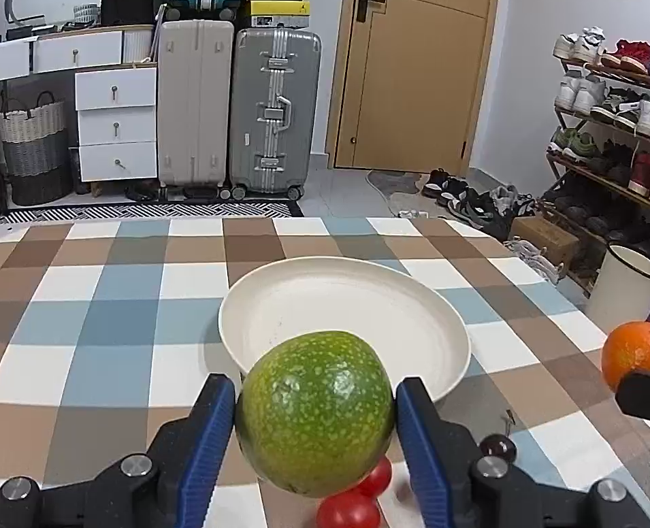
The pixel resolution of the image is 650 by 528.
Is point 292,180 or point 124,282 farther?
point 292,180

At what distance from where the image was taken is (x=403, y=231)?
555 millimetres

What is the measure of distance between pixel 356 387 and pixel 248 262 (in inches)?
12.74

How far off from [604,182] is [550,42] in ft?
2.930

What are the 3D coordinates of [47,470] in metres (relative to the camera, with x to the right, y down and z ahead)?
(-0.165, 0.122, 0.186)

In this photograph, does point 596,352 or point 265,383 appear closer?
point 265,383

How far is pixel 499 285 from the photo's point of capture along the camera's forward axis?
17.91 inches

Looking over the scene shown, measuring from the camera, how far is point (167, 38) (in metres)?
1.328

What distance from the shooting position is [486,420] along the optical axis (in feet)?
0.903

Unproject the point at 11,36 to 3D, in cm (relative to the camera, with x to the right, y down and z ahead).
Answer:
(-123.0, -91.9, 111.8)

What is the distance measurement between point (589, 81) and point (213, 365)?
1.623 m

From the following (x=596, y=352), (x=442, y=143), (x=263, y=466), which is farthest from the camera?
(x=442, y=143)

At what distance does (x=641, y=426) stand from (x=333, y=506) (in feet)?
0.936

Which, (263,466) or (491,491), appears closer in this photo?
(491,491)

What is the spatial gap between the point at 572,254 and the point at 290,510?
1.494m

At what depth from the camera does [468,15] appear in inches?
76.46

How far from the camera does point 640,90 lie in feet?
3.726

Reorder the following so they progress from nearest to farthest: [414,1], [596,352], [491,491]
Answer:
1. [491,491]
2. [596,352]
3. [414,1]

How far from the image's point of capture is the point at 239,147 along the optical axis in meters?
1.619

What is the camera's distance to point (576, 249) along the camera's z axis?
1377mm

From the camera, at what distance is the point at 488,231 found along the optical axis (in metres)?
1.591

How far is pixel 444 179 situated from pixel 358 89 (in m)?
0.646

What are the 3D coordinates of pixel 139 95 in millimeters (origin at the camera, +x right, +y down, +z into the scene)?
(-709, -654, 1406)
